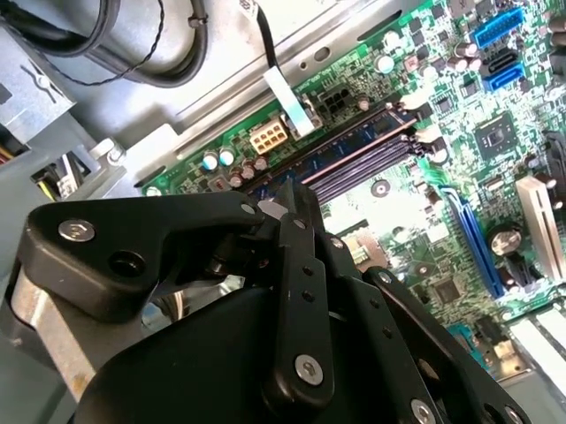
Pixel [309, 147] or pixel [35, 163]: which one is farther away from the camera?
Pixel [309, 147]

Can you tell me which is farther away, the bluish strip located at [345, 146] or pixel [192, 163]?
Pixel [192, 163]

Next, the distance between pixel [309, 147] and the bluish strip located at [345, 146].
2.7 cm

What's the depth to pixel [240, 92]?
19.8 cm

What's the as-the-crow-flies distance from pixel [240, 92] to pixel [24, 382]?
21.0 cm

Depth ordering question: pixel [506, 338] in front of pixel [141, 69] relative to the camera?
Nope

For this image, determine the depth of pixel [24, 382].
20.2 cm

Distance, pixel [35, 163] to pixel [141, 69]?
7.3 cm

